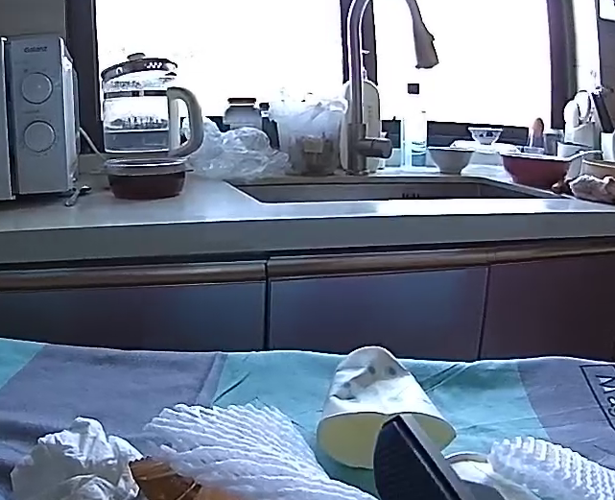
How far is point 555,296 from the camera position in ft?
2.950

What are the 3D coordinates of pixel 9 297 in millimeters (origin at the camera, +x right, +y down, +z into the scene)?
(-355, 57, 640)

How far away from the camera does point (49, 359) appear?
46.9 centimetres

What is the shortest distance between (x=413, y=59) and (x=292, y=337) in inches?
24.59

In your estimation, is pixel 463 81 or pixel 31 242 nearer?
pixel 31 242

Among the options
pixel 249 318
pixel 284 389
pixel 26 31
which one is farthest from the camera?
pixel 26 31

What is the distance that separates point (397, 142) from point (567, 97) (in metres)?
0.723

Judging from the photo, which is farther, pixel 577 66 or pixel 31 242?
pixel 577 66

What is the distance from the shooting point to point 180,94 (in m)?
1.052

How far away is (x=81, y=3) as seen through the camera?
1.186m

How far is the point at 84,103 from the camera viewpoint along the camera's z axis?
1130 millimetres

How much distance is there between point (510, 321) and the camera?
2.873ft

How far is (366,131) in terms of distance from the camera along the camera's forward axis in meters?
1.279

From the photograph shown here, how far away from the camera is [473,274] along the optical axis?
0.834 m

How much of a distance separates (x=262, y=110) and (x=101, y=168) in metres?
0.403

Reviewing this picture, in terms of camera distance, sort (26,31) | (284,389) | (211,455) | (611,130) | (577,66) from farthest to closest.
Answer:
1. (577,66)
2. (611,130)
3. (26,31)
4. (284,389)
5. (211,455)

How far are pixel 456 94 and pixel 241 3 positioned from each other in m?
0.628

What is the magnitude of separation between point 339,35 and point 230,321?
3.099ft

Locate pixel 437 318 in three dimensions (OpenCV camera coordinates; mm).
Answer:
(190, 94, 827)

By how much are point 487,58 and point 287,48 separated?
611 millimetres

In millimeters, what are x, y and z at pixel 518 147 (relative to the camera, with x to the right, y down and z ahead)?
(612, -281, 1582)

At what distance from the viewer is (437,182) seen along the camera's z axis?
1311 mm

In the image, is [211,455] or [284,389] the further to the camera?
[284,389]
